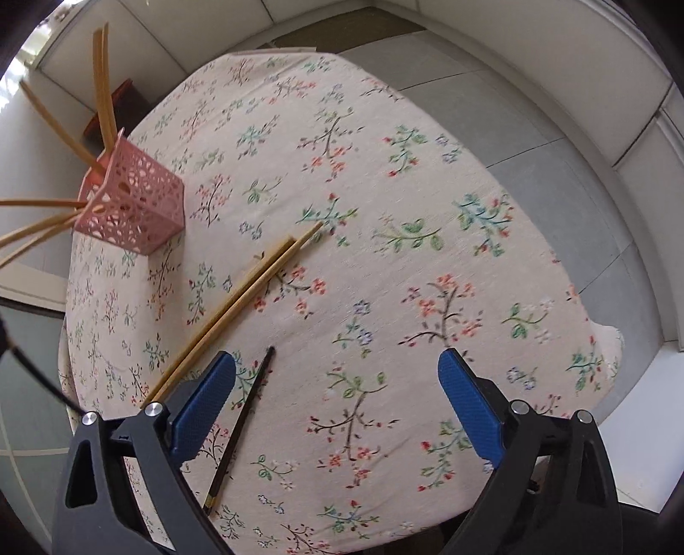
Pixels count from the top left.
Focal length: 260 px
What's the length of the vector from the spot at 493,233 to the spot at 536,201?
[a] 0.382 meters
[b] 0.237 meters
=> a
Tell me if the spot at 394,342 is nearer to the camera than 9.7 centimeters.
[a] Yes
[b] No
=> b
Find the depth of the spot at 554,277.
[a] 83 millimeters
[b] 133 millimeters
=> b
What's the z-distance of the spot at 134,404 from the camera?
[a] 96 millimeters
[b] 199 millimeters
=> b
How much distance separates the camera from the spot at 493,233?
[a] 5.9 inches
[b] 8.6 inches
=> a
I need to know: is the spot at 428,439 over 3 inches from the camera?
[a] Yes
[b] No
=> a
